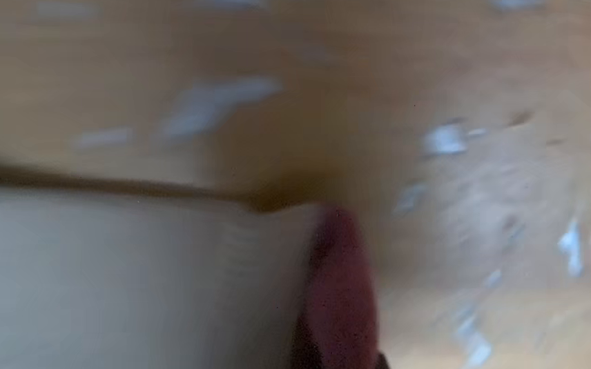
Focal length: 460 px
<question>how far is it the surface at x=547, y=341 to the surface at x=192, y=123
Measure in centimetres. Return JSON.</question>
<answer>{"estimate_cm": 9}</answer>
<question>how far is it the surface at x=440, y=243 to the surface at x=266, y=178
Measure in centimetres. Return JSON.</question>
<answer>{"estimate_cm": 4}</answer>
<question>how far is it the surface at x=65, y=42 to the surface at x=153, y=125
Measure in centimetres. Return JSON.</question>
<answer>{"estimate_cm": 2}</answer>
<question>What's the depth of the surface at x=496, y=256 in this frame in centimetres? Return JSON.</question>
<answer>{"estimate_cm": 10}</answer>
